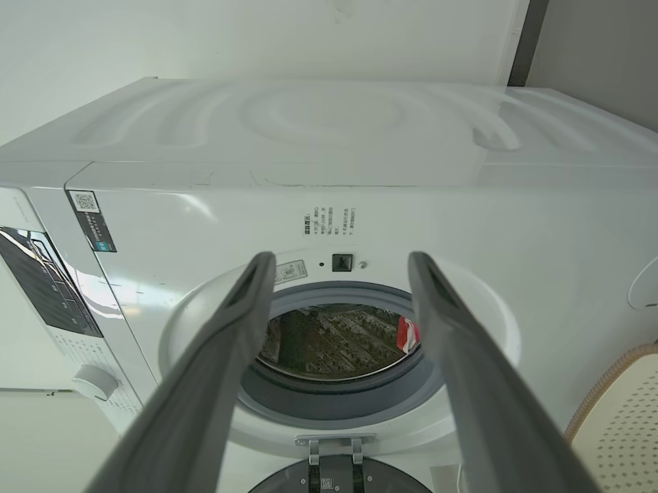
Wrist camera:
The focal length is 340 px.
> Is it pixel (223, 362) or pixel (211, 157) that's closer to the camera?
Pixel (223, 362).
> Determine whether pixel (358, 145) is positioned at a distance of less than 0.26 m from the camera.
No.
> How far does pixel (370, 107) lie from the point of view of this shot?
About 0.518 m.
> Pixel (332, 64) vs pixel (293, 433), which is nearer the lens?
Pixel (293, 433).
